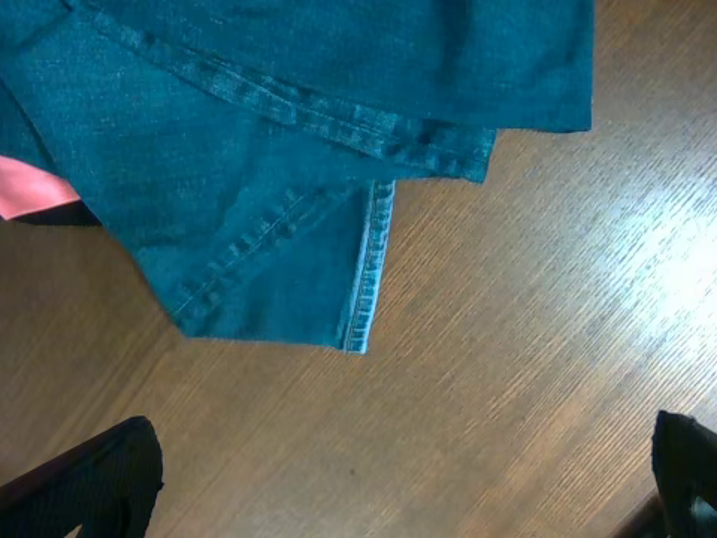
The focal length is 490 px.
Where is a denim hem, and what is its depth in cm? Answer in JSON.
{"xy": [366, 290], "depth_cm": 28.6}
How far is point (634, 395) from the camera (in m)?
0.31
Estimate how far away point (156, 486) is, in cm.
9.3
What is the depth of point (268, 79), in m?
0.21
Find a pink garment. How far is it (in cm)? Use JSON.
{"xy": [14, 186], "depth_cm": 23.5}
